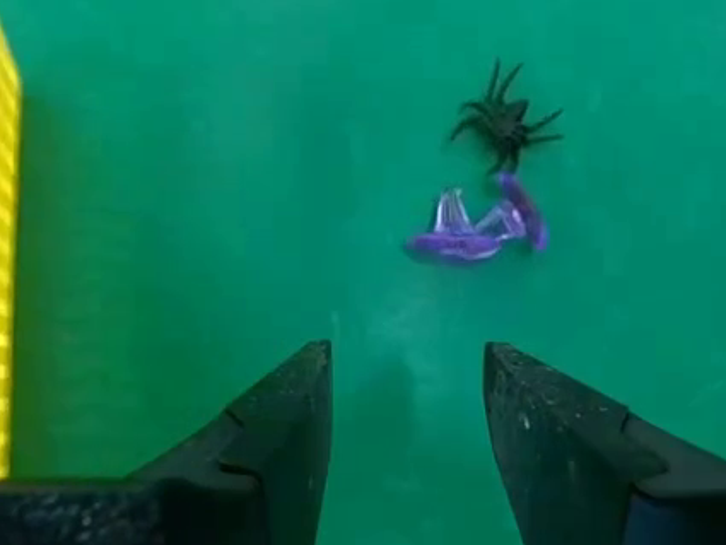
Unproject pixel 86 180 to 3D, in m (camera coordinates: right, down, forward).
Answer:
(-0.071, -0.024, 0.140)

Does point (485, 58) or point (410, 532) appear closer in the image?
point (410, 532)

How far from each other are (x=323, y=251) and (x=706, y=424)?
11.8 centimetres

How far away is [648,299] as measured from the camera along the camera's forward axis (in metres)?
0.159

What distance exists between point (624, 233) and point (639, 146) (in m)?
0.029

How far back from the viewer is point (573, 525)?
0.233 ft

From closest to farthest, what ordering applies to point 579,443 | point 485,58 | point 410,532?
point 579,443
point 410,532
point 485,58

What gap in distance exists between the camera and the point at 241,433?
68 mm

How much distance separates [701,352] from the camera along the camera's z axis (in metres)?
0.159

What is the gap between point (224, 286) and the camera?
0.141 m

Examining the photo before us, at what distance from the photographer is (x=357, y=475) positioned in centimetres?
13.8

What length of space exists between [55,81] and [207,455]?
0.406 feet

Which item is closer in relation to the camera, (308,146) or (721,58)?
(308,146)

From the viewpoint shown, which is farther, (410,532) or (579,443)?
(410,532)

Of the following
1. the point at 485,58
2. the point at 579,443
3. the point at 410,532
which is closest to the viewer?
the point at 579,443

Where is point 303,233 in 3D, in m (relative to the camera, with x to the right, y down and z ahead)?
(-0.016, -0.010, 0.146)

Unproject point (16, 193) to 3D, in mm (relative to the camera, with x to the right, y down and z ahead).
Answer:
(-86, -20, 136)

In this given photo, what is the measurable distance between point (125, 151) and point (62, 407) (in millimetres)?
65

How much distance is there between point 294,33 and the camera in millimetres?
156

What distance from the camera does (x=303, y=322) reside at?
5.60 inches

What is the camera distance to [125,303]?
13.6 centimetres

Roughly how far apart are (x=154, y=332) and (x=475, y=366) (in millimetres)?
83

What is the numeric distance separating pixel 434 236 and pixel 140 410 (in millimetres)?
87
